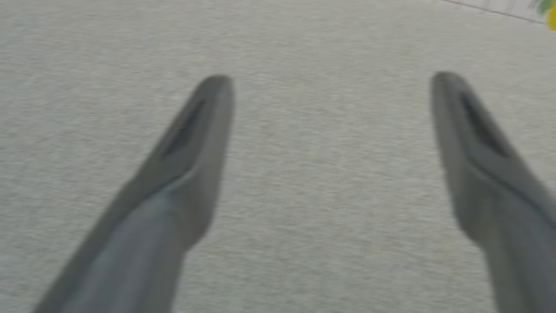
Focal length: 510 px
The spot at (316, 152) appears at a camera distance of twenty-nine centimetres.
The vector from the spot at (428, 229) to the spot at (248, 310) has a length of ten centimetres.
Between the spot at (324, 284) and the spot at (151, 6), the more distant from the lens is the spot at (151, 6).
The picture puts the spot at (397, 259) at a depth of twenty-five centimetres.
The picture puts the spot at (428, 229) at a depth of twenty-six centimetres.
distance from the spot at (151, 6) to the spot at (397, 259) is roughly twenty-eight centimetres
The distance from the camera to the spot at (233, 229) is twenty-five centimetres.
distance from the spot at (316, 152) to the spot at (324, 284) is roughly eight centimetres
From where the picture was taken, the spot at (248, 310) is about twenty-three centimetres away.
